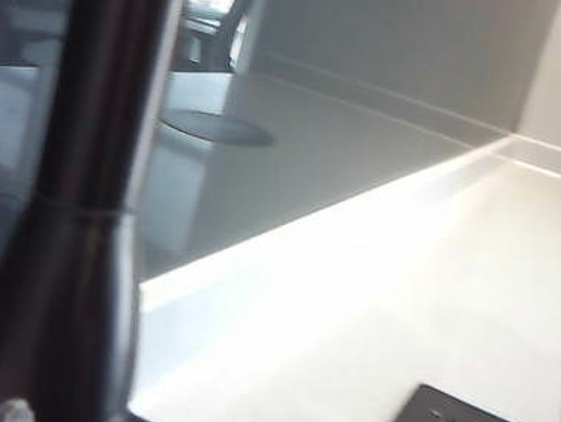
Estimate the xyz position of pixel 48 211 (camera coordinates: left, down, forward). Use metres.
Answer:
(0.051, 0.000, 0.159)

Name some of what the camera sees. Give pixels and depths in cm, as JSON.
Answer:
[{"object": "faucet pipe", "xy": [113, 93], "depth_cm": 15.1}]

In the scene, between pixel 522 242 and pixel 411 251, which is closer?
pixel 411 251

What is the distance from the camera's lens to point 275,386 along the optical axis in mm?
379

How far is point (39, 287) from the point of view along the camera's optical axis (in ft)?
0.526

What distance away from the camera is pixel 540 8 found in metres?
1.036

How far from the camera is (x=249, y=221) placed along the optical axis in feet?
1.421

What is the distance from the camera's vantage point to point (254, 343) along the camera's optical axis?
0.417 meters

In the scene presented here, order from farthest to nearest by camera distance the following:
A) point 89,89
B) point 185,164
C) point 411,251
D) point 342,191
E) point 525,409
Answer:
point 411,251 → point 342,191 → point 525,409 → point 185,164 → point 89,89

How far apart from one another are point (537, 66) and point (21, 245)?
1.196m

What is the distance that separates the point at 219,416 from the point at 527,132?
3.470 feet

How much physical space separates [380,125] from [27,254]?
1.487 feet

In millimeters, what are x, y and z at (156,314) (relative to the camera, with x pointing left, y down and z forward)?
(58, 48, 336)

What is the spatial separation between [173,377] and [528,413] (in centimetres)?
20.9

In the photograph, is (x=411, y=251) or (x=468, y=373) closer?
(x=468, y=373)

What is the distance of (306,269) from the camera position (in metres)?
0.482

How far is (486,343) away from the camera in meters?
0.487

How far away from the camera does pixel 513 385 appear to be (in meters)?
0.437
